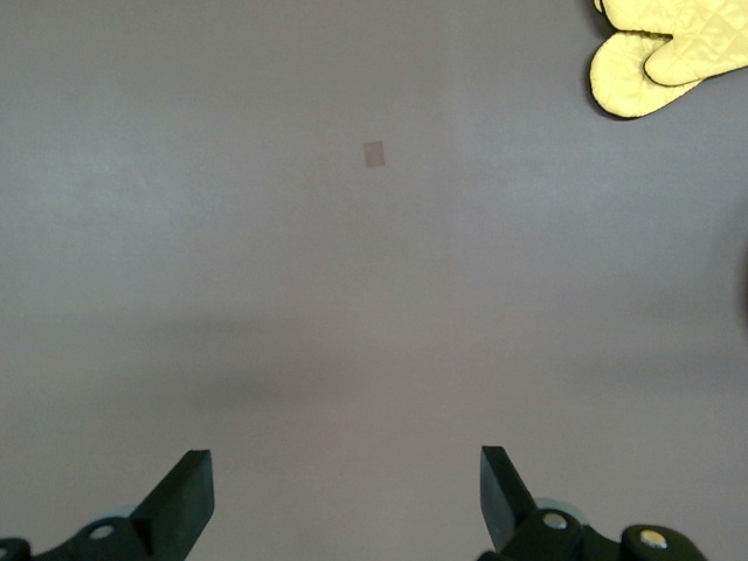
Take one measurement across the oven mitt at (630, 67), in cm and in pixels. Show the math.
Actual size ≈ 9.9 cm
Opposite edges: (610, 38), (659, 108)
Size in the image = √((659 - 610)² + (108 - 38)²) = 85 px
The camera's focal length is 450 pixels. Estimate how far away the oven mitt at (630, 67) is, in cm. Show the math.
Distance from the camera = focal length · actual size / size in the image = 450 · 9.9 / 85 = 52.4 cm
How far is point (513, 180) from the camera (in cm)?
55.0
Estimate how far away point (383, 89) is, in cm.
54.3
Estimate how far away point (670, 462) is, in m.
0.586
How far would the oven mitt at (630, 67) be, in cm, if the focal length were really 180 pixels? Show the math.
Distance from the camera = focal length · actual size / size in the image = 180 · 9.9 / 85 = 21.0 cm
